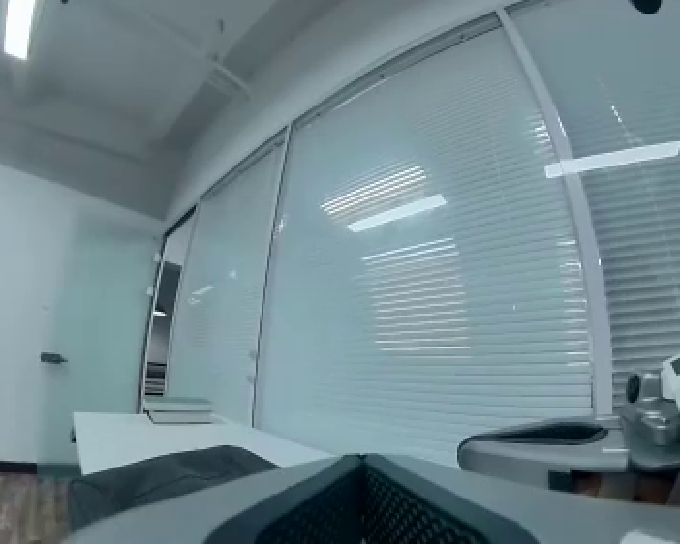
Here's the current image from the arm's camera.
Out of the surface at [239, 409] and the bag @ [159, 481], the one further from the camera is the surface at [239, 409].
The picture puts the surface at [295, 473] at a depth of 3.4 in.
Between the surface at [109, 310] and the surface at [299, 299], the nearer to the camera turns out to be the surface at [299, 299].
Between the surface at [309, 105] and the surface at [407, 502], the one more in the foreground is the surface at [407, 502].
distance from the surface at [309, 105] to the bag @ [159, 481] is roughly 65.2 in
